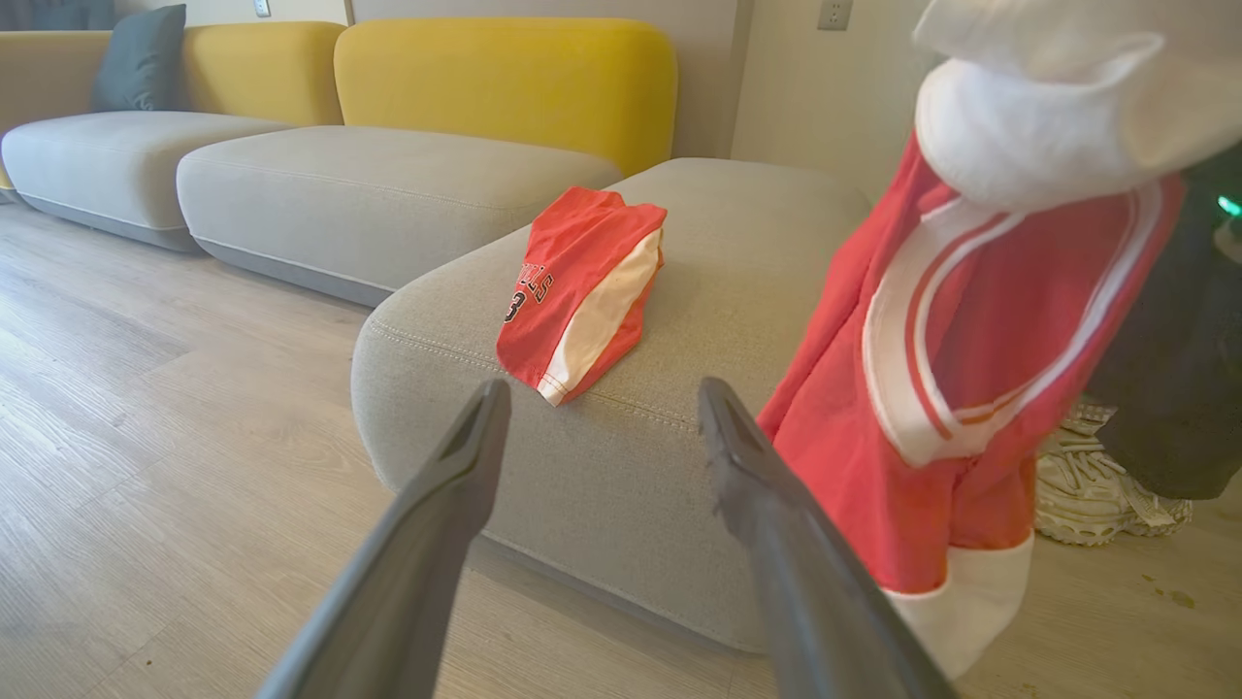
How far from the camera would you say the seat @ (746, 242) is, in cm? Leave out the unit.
63.3
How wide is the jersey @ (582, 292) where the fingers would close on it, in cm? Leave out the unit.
11.9
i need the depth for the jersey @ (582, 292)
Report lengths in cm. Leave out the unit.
41.7
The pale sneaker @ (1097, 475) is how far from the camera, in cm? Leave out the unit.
67.5
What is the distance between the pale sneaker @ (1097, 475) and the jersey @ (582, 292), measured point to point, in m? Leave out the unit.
0.833
